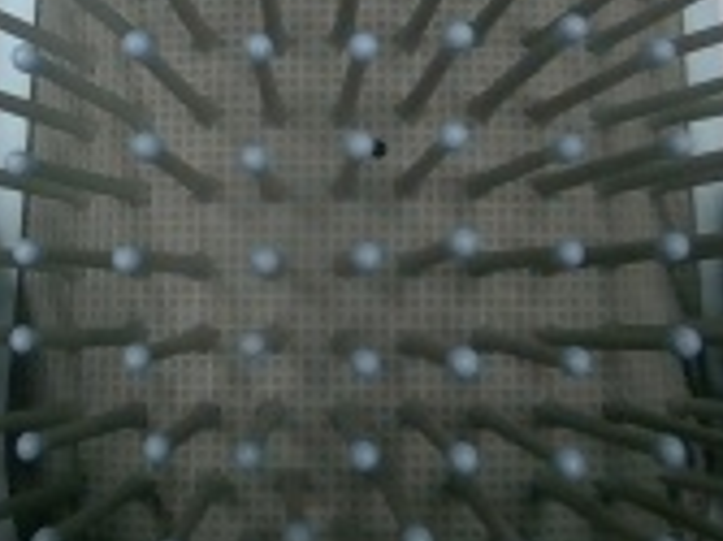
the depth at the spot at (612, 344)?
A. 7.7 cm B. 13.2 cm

A

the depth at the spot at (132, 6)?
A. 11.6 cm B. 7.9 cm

B

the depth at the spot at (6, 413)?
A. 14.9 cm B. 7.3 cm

B

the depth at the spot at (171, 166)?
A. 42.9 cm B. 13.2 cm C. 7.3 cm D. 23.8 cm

C

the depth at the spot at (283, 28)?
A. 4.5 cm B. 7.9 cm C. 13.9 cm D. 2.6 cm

B

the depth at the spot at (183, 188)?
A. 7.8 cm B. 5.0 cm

A

